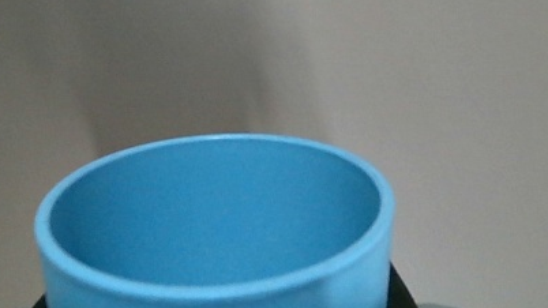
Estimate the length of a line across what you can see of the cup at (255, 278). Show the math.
True span ~ 6.5 cm
Endpoints: (45, 278), (387, 278)
Apparent span = 387 - 45 = 342 px
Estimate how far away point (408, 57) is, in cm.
24.4
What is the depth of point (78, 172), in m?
0.13
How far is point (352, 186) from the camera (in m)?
0.14
